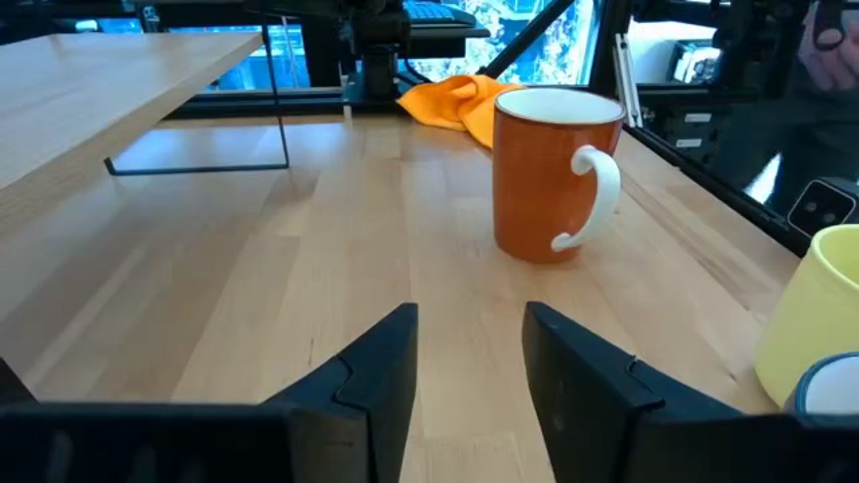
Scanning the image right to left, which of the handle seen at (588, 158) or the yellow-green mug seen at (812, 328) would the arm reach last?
the handle

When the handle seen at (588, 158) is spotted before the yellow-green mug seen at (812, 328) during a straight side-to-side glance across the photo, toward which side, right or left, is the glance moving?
right

